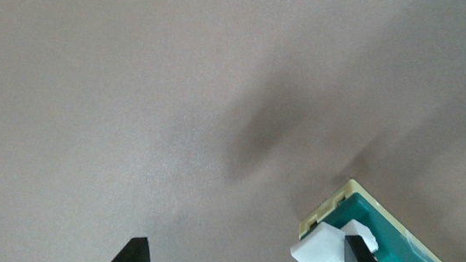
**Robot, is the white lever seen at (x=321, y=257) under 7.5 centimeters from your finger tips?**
Yes

